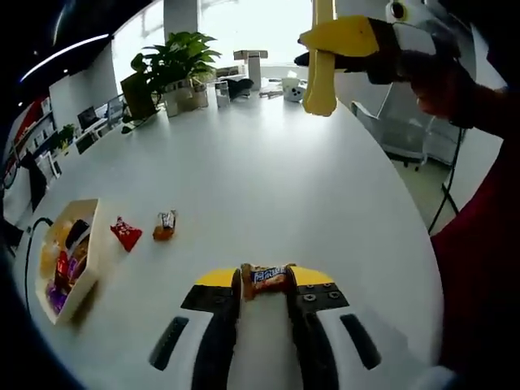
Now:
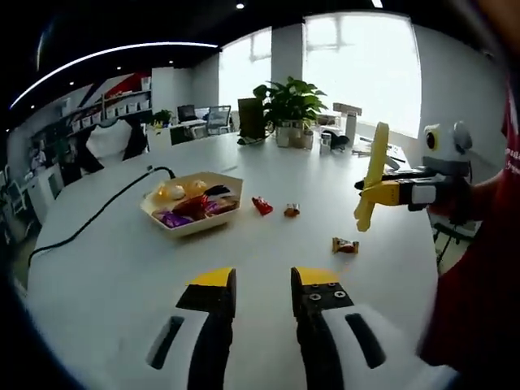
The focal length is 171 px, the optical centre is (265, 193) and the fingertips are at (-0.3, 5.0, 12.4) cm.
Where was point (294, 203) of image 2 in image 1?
[164, 213]
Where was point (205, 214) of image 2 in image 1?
[69, 282]
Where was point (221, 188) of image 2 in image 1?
[80, 225]
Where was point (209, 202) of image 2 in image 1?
[69, 261]
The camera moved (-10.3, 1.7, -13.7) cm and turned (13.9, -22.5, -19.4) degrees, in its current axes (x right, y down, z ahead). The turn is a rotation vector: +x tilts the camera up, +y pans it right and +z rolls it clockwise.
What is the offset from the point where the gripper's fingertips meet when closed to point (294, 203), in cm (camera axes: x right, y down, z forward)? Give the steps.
In image 1: (164, 213)
Lens distortion: too large to triangulate
Estimated depth ≈ 34.7 cm
Right of the camera = (x − centre x) × depth ÷ focal length = (294 − 265) × 34.7 ÷ 171 = 5.9 cm
Down from the camera = (y − centre y) × depth ÷ focal length = (203 − 193) × 34.7 ÷ 171 = 2.0 cm
From the fingertips = (right, down, depth) − fingertips = (5.9, 2.0, 34.7) − (-0.3, 5.0, 12.4) = (6.2, -3.0, 22.3) cm
Between the fingers? no
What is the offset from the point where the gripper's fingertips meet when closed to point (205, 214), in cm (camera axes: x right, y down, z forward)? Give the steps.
In image 1: (69, 282)
Lens distortion: too large to triangulate
Estimated depth ≈ 26.6 cm
Right of the camera ≈ -9.6 cm
Down from the camera ≈ 3.4 cm
From the fingertips = (right, down, depth) − fingertips = (-9.6, 3.4, 26.6) − (-0.3, 5.0, 12.4) = (-9.3, -1.6, 14.2) cm
Between the fingers? no
